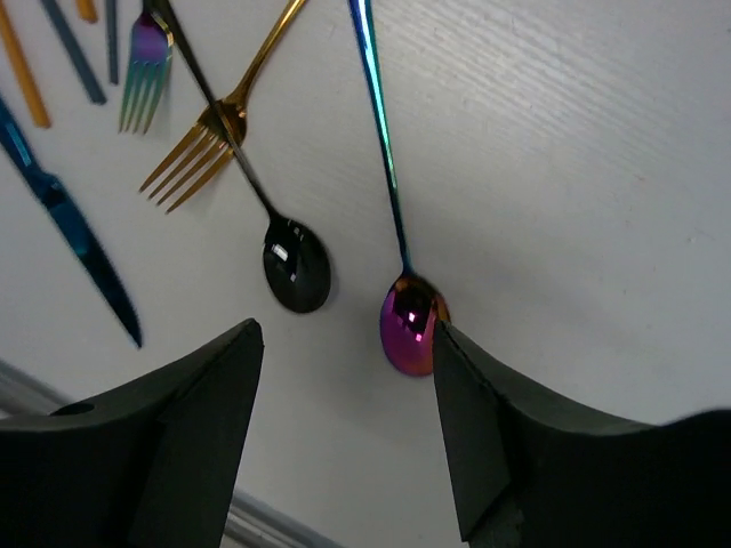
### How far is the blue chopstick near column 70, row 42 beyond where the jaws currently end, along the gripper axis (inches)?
6.7 in

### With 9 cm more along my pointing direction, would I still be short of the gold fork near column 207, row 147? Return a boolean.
true

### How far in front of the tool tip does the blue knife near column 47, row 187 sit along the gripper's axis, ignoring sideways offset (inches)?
5.2 in

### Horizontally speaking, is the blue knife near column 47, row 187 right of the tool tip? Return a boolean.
false

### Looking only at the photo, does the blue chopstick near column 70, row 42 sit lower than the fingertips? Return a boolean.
false

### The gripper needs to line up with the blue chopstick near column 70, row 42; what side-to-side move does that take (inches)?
left 6.1 in

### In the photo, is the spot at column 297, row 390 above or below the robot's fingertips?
below

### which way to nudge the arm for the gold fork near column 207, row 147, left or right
left

